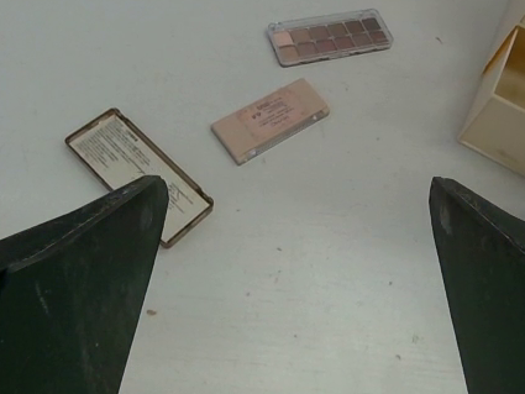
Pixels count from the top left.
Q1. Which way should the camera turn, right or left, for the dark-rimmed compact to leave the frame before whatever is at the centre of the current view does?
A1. right

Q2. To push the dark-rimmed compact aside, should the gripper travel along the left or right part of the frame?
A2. left

